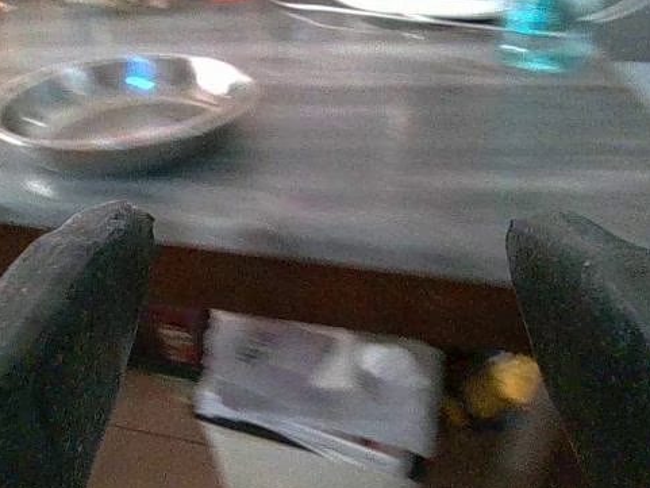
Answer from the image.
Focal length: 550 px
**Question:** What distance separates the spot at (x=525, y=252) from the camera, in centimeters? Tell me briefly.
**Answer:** About 9.8 centimetres.

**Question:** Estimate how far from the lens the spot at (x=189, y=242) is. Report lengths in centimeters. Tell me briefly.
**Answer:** The camera is 28.4 centimetres from the spot at (x=189, y=242).

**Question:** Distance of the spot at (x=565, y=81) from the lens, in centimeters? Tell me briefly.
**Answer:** About 47.2 centimetres.

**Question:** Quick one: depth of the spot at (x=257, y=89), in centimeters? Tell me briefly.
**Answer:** The depth is 43.7 centimetres.

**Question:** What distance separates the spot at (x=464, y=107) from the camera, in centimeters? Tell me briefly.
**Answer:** 41.9 centimetres from the camera.

